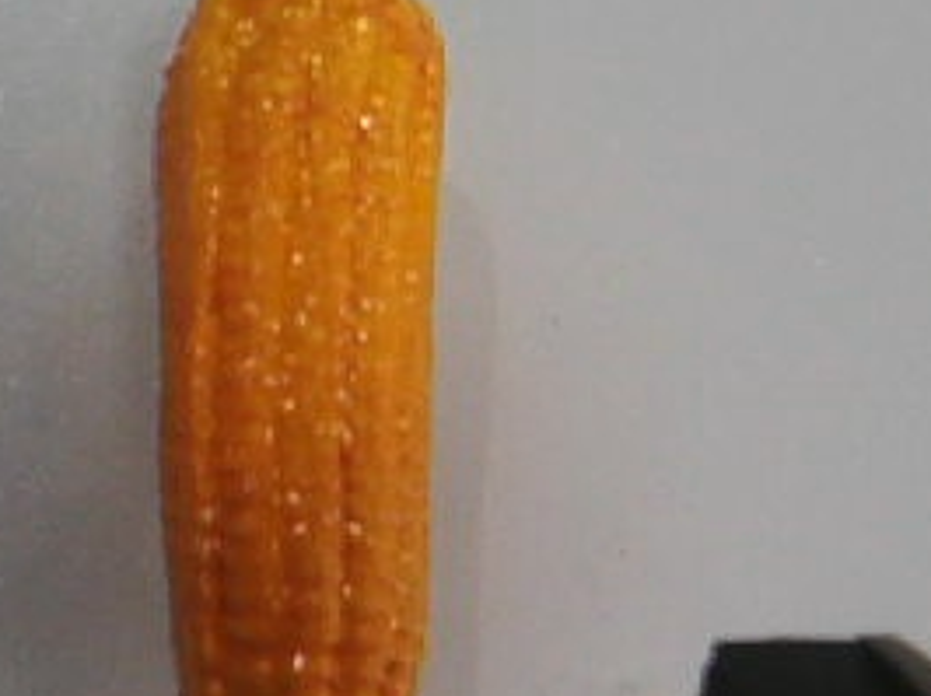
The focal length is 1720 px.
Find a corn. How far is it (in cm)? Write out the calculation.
Location: (299, 141)
Opposite edges: (164, 401), (429, 409)
Size in pixels = √((429 − 164)² + (409 − 401)²) = 265 px
True size ≈ 4.0 cm
Depth = focal length × true size ÷ size in pixels = 1720 × 4.0 ÷ 265 = 26.0 cm
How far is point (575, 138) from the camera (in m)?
0.304
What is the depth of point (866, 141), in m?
0.306
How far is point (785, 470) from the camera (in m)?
0.289
